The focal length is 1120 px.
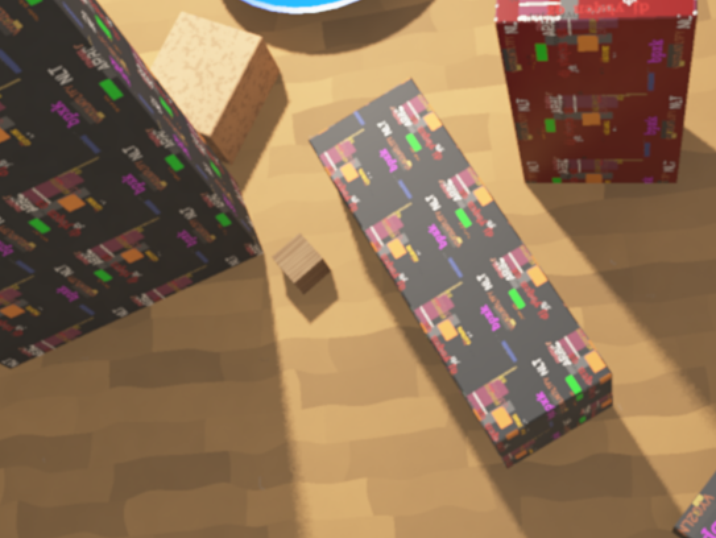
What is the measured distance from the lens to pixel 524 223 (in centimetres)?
66.4

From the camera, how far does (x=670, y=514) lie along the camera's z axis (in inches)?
23.28

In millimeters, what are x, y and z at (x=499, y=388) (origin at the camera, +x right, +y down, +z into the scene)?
(70, 60, 560)

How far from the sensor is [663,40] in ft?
1.671

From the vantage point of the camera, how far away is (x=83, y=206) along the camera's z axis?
1.874ft

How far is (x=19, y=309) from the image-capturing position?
2.100ft

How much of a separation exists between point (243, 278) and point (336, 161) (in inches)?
4.39

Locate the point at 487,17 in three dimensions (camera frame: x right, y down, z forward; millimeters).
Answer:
(82, -159, 716)

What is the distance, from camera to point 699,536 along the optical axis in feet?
1.842

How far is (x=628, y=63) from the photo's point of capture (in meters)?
0.532

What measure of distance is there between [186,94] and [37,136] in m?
0.197

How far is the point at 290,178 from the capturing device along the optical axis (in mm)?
707

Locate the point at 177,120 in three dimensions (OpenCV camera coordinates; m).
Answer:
(-0.095, -0.078, 0.594)

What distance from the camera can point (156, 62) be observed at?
70.7 centimetres
